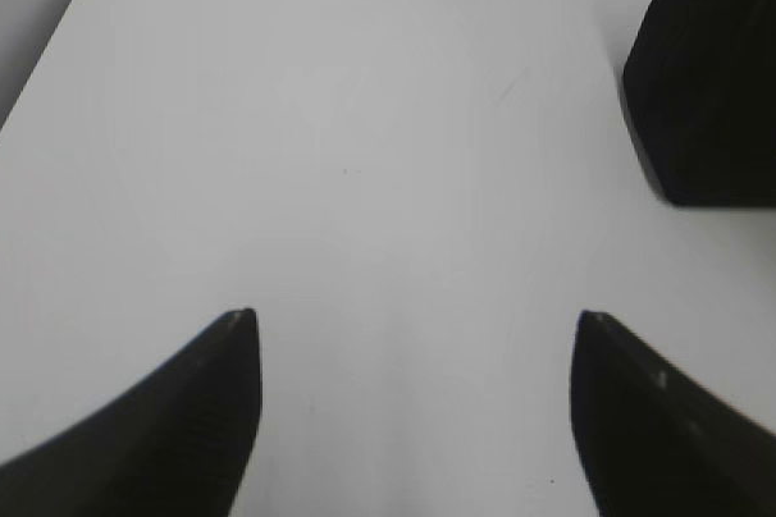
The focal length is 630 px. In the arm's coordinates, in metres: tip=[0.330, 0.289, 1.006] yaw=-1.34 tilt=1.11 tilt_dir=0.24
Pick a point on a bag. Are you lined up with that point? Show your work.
Bag: at (722, 56)
Spot straight below the gripper: below the picture
Error right in the picture ≈ 0.183 m
Error up in the picture ≈ 0.252 m
Picture right, in the arm's axes = (cos(yaw), sin(yaw)) = (cos(-1.34), sin(-1.34)) = (0.229, -0.973)
Picture up, in the arm's axes = (-sin(yaw), cos(yaw)) = (0.973, 0.229)
Move = error right × picture right + error up × picture up = 0.183 × (0.229, -0.973) + 0.252 × (0.973, 0.229) = (0.287, -0.120) m
Goal = tip + move = (0.330, 0.289) + (0.287, -0.120) = (0.617, 0.169) m
Distance to move = √(0.287² + (-0.120)²) = 0.311 m
Lined up (within 0.02 m)? 0.311 ≥ 0.02, so no
